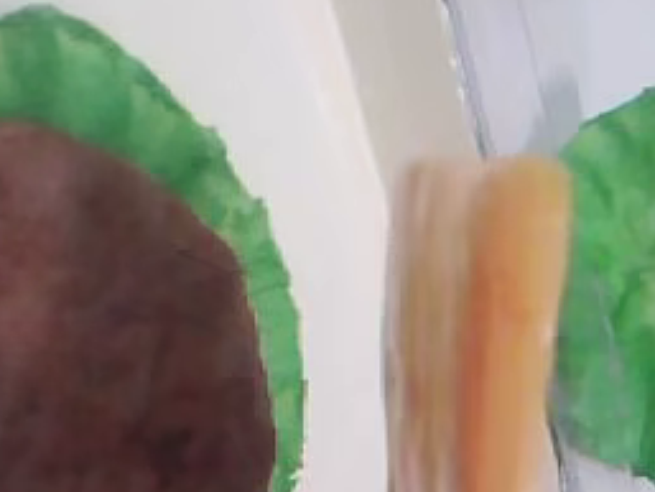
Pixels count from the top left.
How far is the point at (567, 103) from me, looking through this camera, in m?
Depth: 0.345m.
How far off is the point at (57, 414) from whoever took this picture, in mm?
It's roughly 182mm from the lens.
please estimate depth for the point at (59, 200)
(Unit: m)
Roughly 0.182m from the viewpoint.
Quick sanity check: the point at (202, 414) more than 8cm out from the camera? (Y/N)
Y
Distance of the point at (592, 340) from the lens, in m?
It's about 0.321m away.
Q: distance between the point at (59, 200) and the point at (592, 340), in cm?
Estimated: 17.8cm.
